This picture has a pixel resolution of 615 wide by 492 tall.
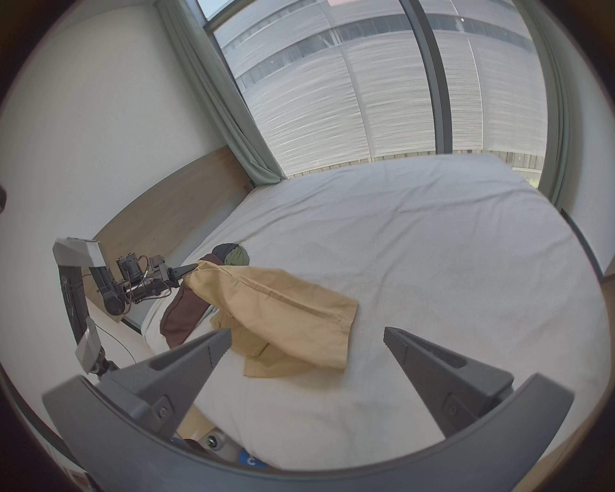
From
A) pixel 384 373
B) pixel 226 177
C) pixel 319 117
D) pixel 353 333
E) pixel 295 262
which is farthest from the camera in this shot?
pixel 226 177

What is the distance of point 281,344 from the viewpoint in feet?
0.919

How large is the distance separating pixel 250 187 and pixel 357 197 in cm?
113.0

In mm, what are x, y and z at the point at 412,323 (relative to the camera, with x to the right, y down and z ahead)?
(218, 160, 289)

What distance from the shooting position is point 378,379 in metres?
0.242

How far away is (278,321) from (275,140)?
4.563 ft

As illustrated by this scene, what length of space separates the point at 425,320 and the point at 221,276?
48.2cm

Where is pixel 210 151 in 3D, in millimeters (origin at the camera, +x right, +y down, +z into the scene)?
(-795, -783, 1138)

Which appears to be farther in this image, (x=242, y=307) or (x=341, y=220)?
(x=341, y=220)

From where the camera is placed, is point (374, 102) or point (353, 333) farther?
point (374, 102)

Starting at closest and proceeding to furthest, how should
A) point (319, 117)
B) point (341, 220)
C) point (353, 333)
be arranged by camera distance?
point (353, 333), point (341, 220), point (319, 117)

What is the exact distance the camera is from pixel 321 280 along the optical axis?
1.524 ft

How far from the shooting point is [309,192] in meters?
0.966

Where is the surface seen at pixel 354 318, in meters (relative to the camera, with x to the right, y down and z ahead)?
(0.102, 0.155, 0.333)

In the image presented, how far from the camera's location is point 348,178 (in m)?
0.936

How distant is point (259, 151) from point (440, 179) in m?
1.269

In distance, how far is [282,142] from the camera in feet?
4.034

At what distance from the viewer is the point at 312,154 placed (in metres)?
1.250

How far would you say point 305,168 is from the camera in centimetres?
134.7

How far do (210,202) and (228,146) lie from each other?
56.2 cm

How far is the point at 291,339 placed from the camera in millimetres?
290

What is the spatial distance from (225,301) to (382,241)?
0.470m

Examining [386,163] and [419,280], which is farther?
[386,163]
